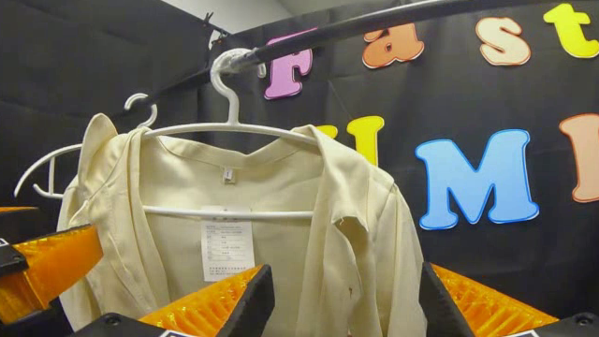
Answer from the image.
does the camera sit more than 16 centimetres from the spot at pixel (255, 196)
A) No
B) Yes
B
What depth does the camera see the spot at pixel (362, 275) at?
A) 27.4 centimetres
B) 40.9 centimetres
A
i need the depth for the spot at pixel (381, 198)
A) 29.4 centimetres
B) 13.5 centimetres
A
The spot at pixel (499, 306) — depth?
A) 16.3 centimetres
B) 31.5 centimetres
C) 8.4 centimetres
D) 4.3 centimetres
C
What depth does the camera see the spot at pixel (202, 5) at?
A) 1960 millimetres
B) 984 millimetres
A
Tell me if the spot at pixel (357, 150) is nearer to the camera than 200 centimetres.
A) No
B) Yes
B
